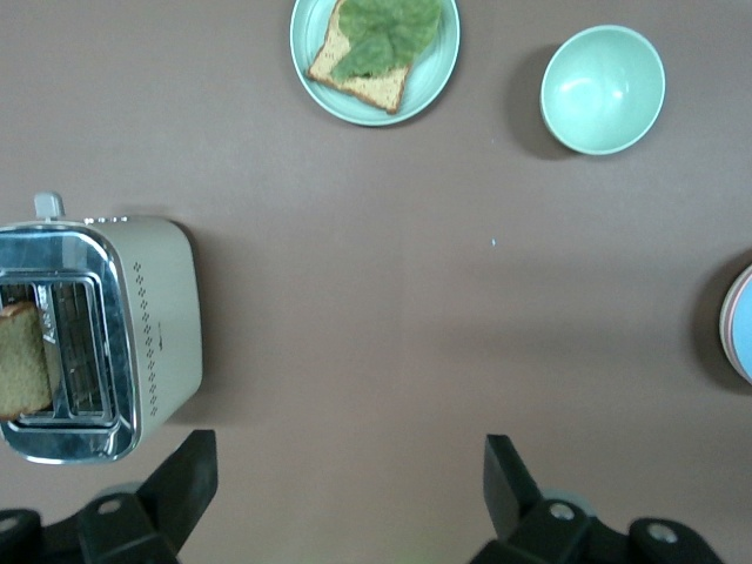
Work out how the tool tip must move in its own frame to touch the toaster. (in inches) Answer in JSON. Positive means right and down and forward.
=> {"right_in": -9.9, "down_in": -1.7, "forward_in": 10.9}
